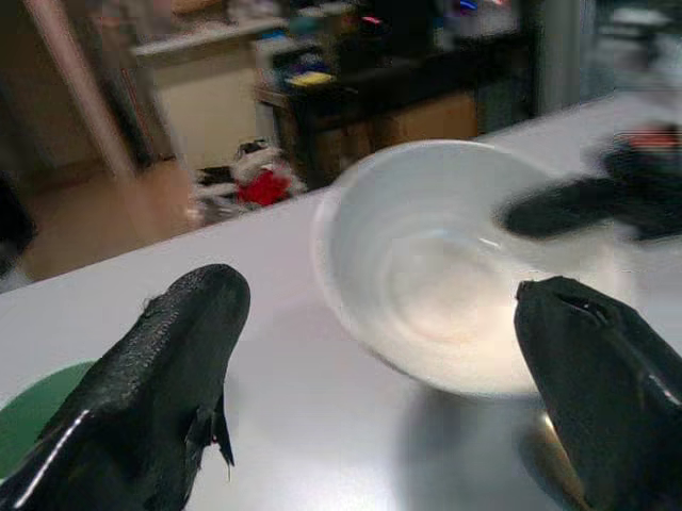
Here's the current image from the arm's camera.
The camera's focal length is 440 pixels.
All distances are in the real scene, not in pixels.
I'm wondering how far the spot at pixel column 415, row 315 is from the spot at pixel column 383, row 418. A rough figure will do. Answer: 7 centimeters
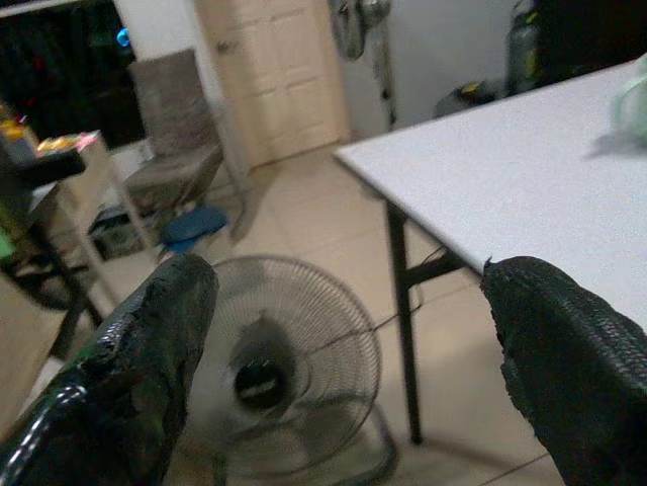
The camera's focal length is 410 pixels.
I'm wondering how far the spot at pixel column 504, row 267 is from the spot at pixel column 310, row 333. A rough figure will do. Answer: 71 centimeters
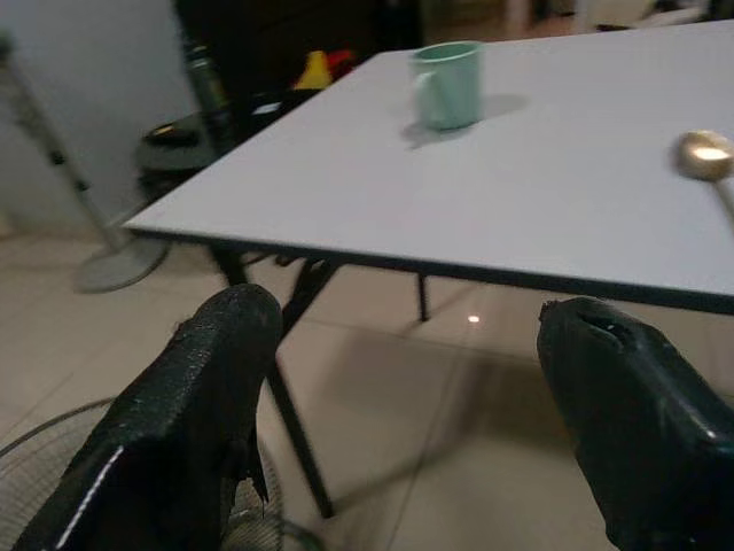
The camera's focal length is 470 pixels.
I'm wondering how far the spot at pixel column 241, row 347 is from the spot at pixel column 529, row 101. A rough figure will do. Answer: 58 centimeters
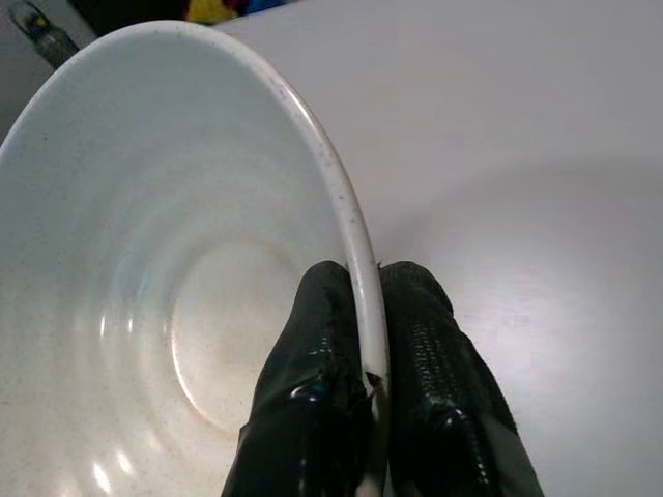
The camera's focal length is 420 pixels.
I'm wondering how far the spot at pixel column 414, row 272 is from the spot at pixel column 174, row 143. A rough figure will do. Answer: 9 centimeters
